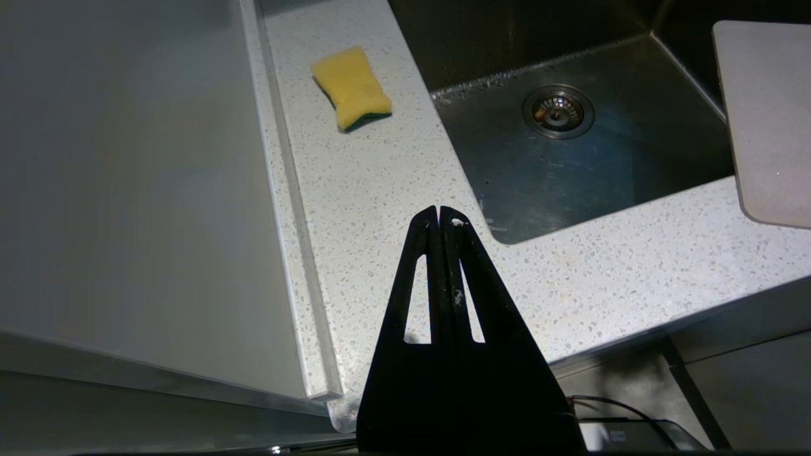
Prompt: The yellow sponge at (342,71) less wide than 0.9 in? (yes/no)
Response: no

